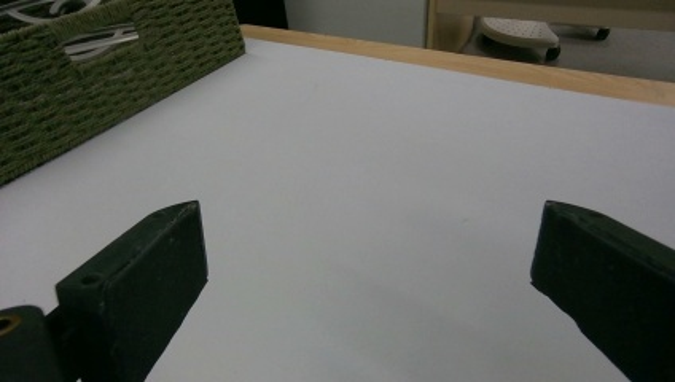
What is the depth value of the surface at 228,26?
Options: 0.259 m | 0.502 m
-> 0.502 m
What's the camera depth reading for the surface at 457,50?
Options: 0.522 m | 0.283 m | 1.776 m | 0.962 m
-> 1.776 m
How far off is the surface at 401,341 from whoever took this picture?
Options: 0.199 m | 0.035 m | 0.112 m | 0.063 m
-> 0.199 m
